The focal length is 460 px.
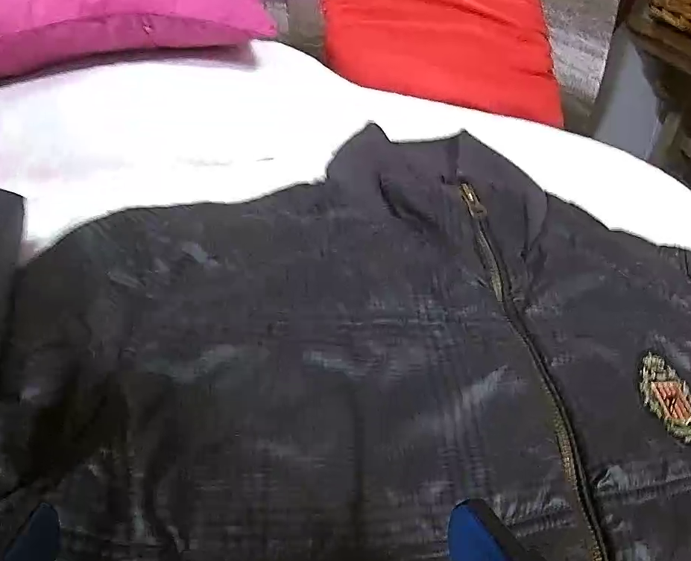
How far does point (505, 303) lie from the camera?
236mm

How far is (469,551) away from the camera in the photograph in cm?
9.5

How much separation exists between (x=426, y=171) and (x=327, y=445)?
23.2 centimetres

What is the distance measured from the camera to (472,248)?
10.45 inches

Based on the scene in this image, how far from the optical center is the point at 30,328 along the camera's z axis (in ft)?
0.554

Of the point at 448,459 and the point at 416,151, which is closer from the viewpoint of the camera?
the point at 448,459

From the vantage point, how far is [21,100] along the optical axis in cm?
37.6

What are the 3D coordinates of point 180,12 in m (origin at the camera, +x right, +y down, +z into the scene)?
(-0.135, -0.260, 0.356)

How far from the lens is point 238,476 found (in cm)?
14.8

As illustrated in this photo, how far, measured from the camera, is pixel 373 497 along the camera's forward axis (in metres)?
0.151

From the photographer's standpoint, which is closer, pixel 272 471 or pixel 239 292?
pixel 272 471

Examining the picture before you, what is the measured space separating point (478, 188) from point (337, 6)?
0.525 meters

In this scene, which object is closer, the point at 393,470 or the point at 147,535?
the point at 147,535

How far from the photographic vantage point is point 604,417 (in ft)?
0.609

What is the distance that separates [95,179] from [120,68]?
134mm

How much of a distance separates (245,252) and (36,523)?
18.0 centimetres

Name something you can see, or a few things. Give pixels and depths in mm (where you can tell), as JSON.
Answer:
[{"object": "magenta pillow", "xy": [98, 10], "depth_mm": 340}, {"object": "white bedspread", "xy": [142, 133], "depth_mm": 398}, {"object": "jacket", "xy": [328, 418], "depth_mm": 174}, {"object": "red cushion", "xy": [440, 18], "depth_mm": 649}, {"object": "embroidered crest", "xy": [673, 398]}]

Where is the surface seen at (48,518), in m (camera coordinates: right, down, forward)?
(-0.071, 0.056, 0.082)
